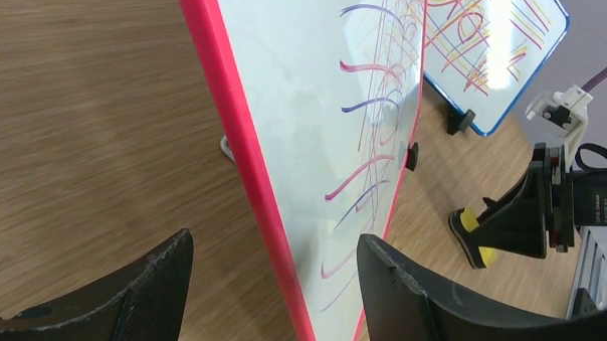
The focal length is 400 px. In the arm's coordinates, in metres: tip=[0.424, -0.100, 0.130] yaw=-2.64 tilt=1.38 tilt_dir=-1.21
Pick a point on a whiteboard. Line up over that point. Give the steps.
Whiteboard: pixel (305, 138)
Where the gripper would land: (277, 239)
Offset right in the picture ~ -0.006 m, ignoring height (the point only appears right of the landing spot because of the viewpoint)
Offset up in the picture ~ 0.029 m
Picture right, in the arm's axes = (cos(yaw), sin(yaw)) = (cos(-2.64), sin(-2.64)) = (-0.877, -0.481)
Picture up, in the arm's axes = (-sin(yaw), cos(yaw)) = (0.481, -0.877)
Move = offset right * picture right + offset up * picture up = -0.006 * (-0.877, -0.481) + 0.029 * (0.481, -0.877) = (0.019, -0.023) m
New position = tip + move = (0.424, -0.100) + (0.019, -0.023) = (0.443, -0.123) m
Length of the move = sqrt(0.019**2 + (-0.023)**2) = 0.030 m
Lined up before the move (within 0.02 m)? 0.030 >= 0.02, so no
